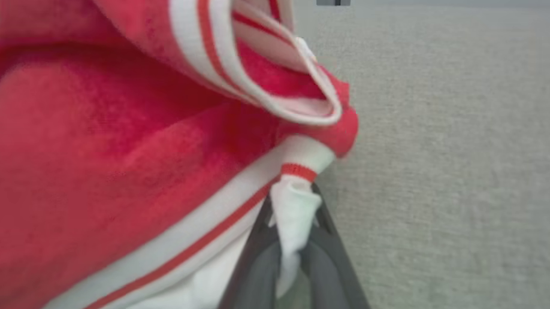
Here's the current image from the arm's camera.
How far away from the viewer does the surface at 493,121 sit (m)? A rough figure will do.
0.14 meters
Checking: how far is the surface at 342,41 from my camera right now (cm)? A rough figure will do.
22 centimeters
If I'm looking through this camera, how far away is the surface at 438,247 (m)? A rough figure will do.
0.10 meters
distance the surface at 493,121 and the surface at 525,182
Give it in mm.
39 millimeters
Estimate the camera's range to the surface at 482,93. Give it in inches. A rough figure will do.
6 inches
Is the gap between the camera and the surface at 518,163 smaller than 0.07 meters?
no
